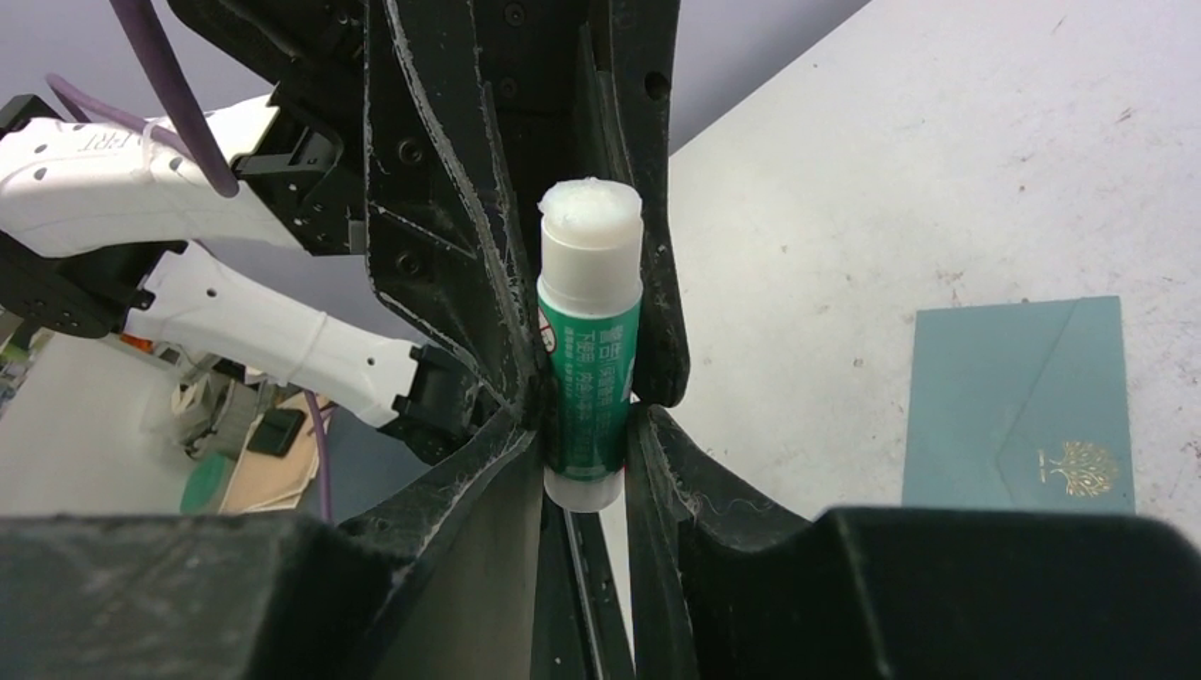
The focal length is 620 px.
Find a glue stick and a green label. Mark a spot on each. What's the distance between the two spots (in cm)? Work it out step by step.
Glue stick: at (589, 282), depth ≈ 10.5 cm
Green label: at (589, 343), depth ≈ 11.1 cm
Offset in the image plane ≈ 1.0 cm
Depth offset = 11.1 − 10.5 = 0.6 cm
Total distance = √(offset in the image plane² + depth offset²) = √(1.0² + 0.6²) = 1.2 cm
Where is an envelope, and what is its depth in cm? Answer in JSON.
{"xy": [1019, 421], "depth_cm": 36.1}
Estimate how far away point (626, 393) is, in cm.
12.5
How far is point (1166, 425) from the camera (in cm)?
31.9
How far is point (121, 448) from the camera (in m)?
1.97
